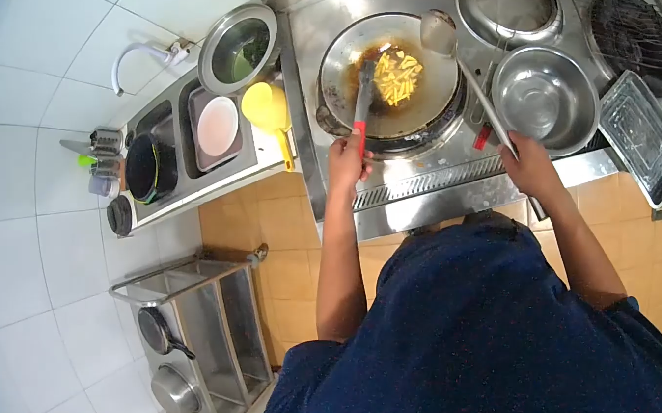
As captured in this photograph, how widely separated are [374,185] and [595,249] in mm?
551

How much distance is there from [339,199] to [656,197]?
84.6 centimetres

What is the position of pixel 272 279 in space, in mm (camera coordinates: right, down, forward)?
(-362, 429, 1755)

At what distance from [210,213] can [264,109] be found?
124.9 cm

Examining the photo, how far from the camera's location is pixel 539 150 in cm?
37.4

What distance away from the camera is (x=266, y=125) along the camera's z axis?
2.692 ft

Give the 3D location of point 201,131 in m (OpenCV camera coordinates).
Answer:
(-0.511, -0.279, 1.068)

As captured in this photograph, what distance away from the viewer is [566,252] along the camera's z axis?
342mm

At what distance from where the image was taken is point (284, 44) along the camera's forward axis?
2.583ft

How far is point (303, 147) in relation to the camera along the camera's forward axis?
0.812 metres

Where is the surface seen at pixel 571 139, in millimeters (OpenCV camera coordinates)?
(590, -177, 565)

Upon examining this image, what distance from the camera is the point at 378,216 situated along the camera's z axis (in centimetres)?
76.1

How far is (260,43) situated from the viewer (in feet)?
2.877

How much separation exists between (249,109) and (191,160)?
1.464 ft

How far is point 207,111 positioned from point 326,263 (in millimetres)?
852

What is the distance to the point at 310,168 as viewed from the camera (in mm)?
813

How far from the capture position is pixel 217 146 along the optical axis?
1.039 meters

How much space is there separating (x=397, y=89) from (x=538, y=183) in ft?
1.472
